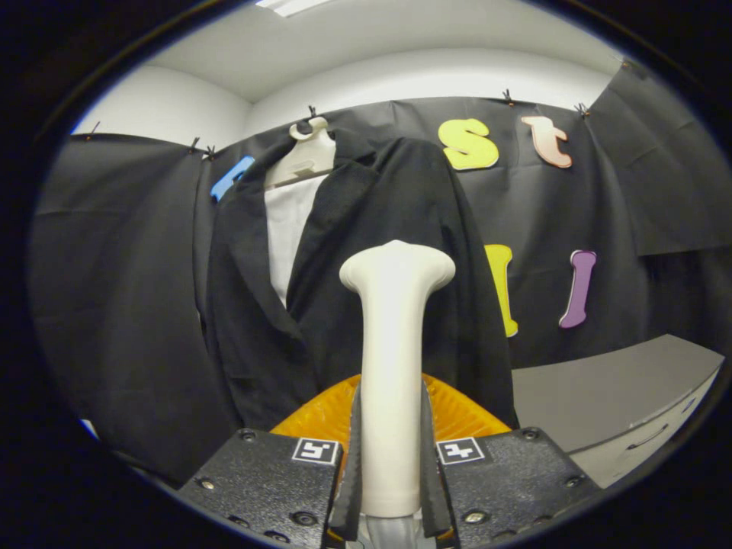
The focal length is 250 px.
quick q: the black jacket at pixel (377, 209) farther from cam than the cream-white garment steamer at pixel (393, 343)? Yes or no?
Yes.

Is it the white shirt at pixel (287, 229) or the surface at (428, 306) that's closer to the camera?
The surface at (428, 306).

What depth would a depth sensor at the camera report for the surface at (531, 136)?
0.587 m.

What distance separates the surface at (291, 296) from the camera?
0.296 m.

What depth does the camera see the surface at (268, 330) at?
0.295 m.

